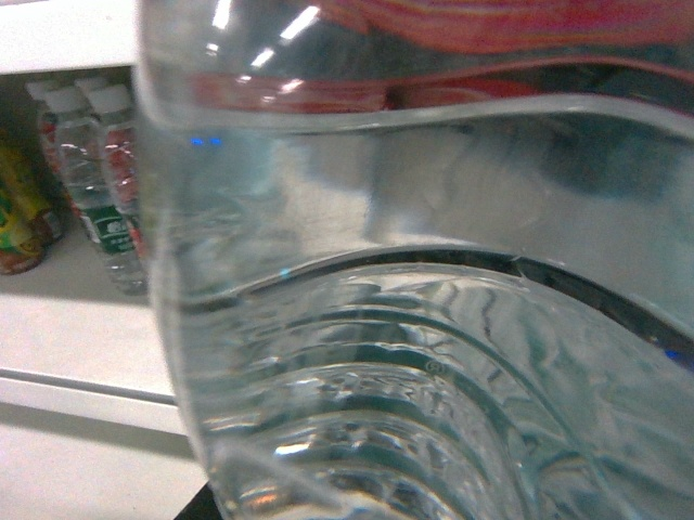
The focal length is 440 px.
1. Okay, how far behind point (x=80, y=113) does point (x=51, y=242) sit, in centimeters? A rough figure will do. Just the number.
21
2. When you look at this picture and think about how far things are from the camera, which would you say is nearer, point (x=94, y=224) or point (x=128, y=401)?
point (x=128, y=401)
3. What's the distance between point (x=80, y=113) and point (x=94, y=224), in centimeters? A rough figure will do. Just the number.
11
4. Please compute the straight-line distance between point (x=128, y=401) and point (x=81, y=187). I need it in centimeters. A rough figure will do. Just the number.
22
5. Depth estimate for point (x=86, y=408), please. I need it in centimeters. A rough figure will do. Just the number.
40
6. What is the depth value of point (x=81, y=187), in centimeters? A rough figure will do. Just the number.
43
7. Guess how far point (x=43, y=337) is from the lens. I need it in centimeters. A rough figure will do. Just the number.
45
